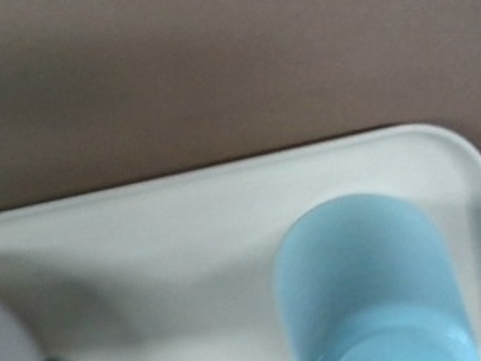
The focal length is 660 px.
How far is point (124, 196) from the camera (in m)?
0.265
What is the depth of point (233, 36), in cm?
25.1
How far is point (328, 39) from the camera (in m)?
0.254
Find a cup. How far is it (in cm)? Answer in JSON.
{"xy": [378, 328], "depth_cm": 19.6}
